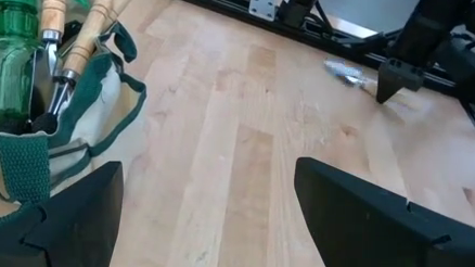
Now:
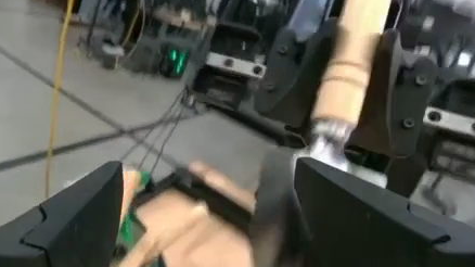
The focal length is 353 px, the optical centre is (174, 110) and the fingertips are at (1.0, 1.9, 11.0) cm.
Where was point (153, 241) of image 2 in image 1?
[105, 7]
